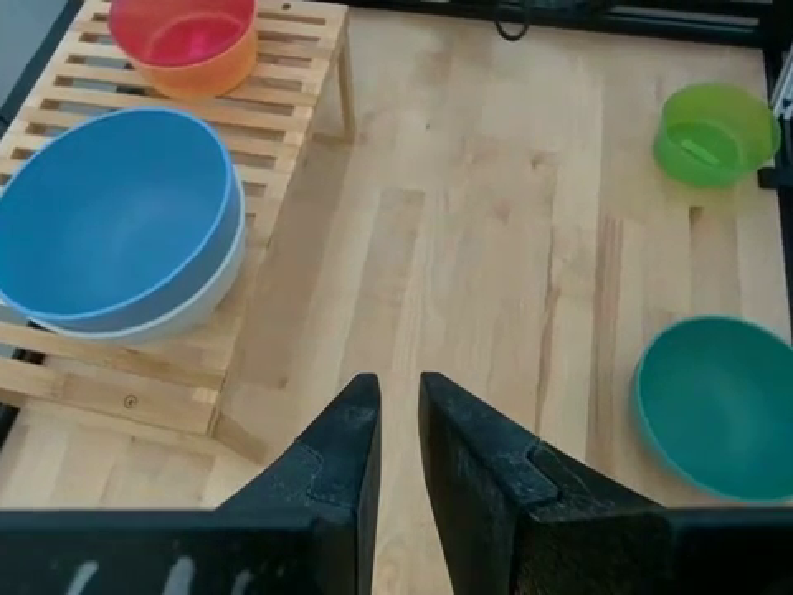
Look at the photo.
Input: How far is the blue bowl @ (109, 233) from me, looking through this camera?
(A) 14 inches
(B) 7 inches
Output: A
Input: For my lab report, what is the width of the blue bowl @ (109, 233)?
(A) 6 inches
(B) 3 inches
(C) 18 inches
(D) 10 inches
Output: A
